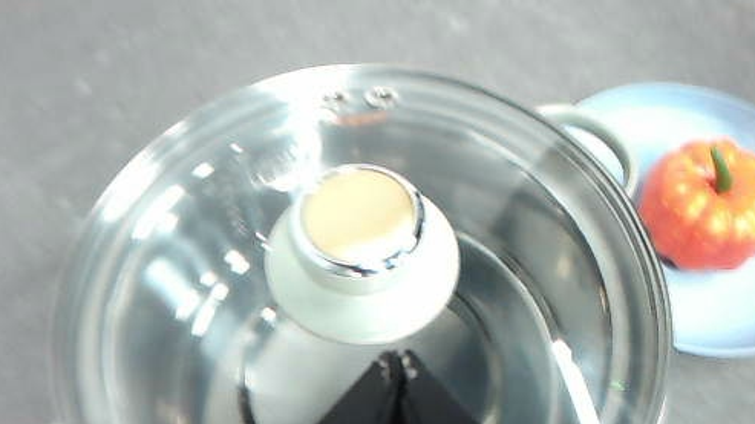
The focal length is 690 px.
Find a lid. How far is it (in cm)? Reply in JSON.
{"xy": [196, 369], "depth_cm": 33.1}
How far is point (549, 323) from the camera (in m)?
0.354
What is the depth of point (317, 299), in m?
0.241
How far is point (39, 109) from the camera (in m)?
0.518
